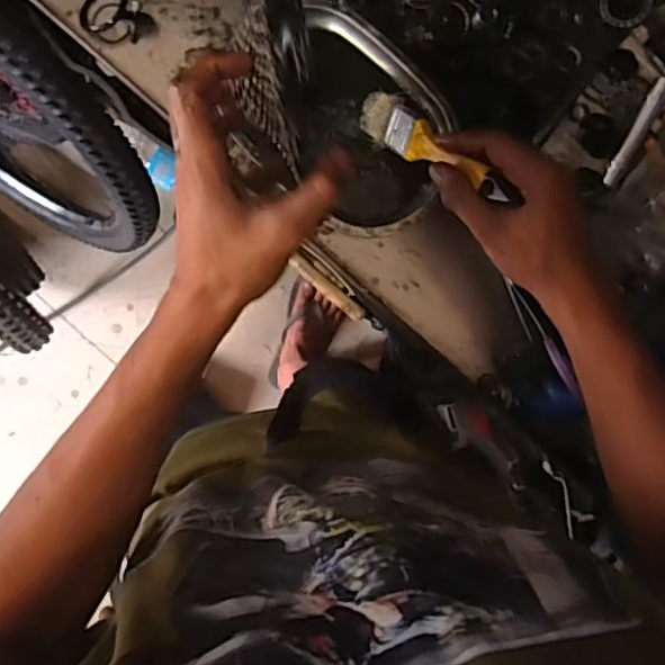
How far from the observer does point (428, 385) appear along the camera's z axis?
0.974m

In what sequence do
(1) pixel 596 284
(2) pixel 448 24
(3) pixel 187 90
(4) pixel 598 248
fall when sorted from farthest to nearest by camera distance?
1. (4) pixel 598 248
2. (2) pixel 448 24
3. (1) pixel 596 284
4. (3) pixel 187 90

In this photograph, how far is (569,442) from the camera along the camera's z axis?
1.906 ft

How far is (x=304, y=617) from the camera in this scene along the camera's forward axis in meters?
0.299

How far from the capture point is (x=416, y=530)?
345mm

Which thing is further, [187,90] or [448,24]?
[448,24]

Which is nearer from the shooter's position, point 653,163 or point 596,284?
point 596,284

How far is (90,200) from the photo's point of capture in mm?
1280

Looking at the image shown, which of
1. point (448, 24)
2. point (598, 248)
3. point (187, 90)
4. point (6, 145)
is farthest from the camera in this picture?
point (6, 145)

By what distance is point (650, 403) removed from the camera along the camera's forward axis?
43.5cm

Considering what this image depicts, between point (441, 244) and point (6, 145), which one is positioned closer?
point (441, 244)

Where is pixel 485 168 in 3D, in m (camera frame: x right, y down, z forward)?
(0.111, -0.122, 0.448)

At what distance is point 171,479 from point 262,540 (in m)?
0.213

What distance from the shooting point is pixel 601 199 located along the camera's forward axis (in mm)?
576

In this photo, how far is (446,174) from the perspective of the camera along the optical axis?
0.455 m

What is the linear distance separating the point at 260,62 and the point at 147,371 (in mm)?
321

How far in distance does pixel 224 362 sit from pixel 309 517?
110.3 centimetres

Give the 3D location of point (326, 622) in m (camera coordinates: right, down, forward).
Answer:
(-0.003, 0.117, 0.294)

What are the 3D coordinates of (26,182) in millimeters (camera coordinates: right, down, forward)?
(-631, -315, 1257)

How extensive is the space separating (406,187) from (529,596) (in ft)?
1.165

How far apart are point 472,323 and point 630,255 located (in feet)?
0.526

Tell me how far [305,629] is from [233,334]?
1.176 meters

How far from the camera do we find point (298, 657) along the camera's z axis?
268 mm
